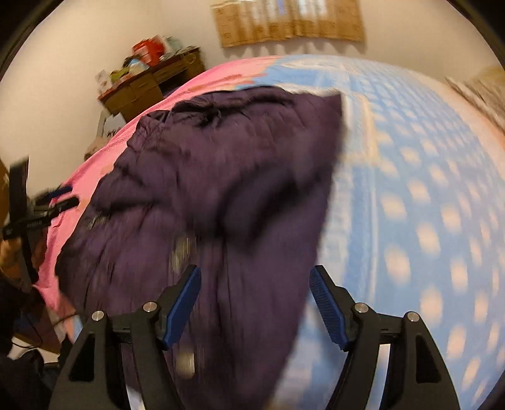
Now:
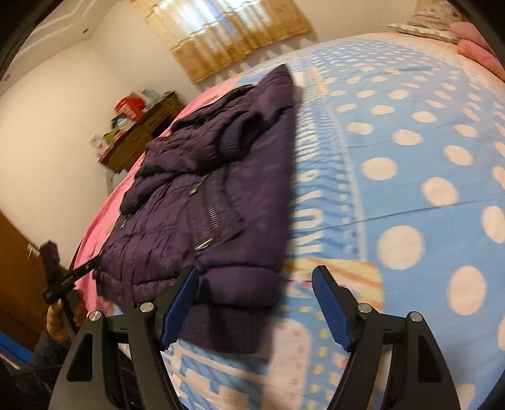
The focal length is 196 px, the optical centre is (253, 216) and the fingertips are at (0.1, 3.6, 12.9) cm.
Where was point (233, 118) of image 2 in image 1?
[255, 172]
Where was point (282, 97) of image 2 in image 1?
[325, 151]
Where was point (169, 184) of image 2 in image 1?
[149, 209]
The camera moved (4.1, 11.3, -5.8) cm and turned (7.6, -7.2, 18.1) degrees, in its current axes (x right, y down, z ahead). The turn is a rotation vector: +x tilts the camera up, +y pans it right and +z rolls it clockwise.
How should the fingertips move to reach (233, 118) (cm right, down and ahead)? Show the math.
In image 1: (255, 172)
Lens distortion: too large to triangulate
Depth ≈ 24.6 cm
Right of the camera ≈ -2.8 cm
Down from the camera ≈ -13.7 cm
Offset = (right, down, depth) - fingertips = (-2.8, -13.7, 24.6) - (0.1, 3.6, 12.9) = (-2.9, -17.3, 11.7) cm
Would closing now pinch that exact spot? no
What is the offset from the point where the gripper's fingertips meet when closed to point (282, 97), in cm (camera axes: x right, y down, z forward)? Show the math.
In image 1: (325, 151)
Lens distortion: too large to triangulate
Depth ≈ 26.0 cm
Right of the camera ≈ 4.4 cm
Down from the camera ≈ -18.4 cm
Offset = (right, down, depth) - fingertips = (4.4, -18.4, 26.0) - (0.1, 3.6, 12.9) = (4.3, -22.0, 13.1) cm
Would closing now pinch that exact spot? no
